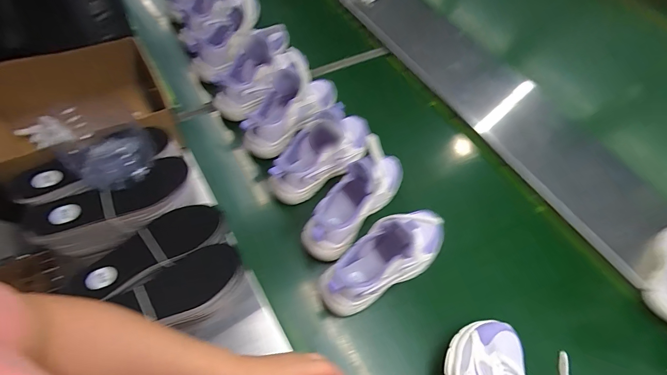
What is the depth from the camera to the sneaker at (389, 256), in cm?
52.3
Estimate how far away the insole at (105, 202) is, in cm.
47.3
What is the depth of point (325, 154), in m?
0.581
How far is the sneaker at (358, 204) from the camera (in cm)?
57.4
